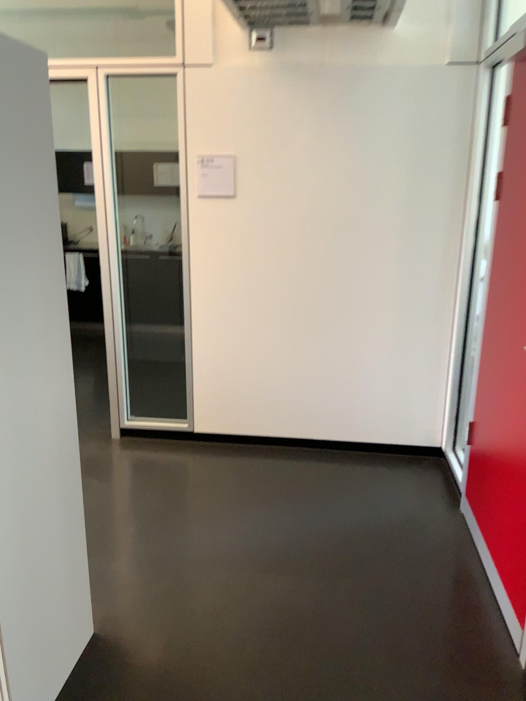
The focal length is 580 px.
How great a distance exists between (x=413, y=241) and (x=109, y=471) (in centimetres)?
213

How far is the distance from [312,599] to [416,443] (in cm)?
148

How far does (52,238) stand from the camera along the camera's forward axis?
161 cm

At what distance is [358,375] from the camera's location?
11.2 ft

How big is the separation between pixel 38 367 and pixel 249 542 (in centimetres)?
144

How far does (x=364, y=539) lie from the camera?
2660 millimetres

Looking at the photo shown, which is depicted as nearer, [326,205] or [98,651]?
[98,651]

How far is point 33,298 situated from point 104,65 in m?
2.09

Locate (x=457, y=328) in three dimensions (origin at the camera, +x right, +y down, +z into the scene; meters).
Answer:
(1.09, -0.08, 3.24)

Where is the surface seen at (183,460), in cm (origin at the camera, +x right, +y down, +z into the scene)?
(-46, 69, 344)

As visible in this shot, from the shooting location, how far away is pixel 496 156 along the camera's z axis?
7.81ft

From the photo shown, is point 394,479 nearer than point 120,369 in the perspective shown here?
Yes

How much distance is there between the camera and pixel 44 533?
1707 millimetres

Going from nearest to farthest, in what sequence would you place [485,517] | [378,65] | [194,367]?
[485,517], [378,65], [194,367]

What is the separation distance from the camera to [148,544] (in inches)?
103

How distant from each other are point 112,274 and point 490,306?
82.1 inches

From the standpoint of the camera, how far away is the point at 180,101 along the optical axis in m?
3.13

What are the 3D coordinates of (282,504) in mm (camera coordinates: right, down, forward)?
(104, 823, 2975)

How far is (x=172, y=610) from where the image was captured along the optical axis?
221cm

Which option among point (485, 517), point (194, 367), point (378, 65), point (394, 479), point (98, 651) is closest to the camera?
point (98, 651)

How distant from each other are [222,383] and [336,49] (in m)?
1.94

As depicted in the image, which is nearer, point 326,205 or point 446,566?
point 446,566

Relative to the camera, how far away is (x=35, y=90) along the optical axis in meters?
1.51
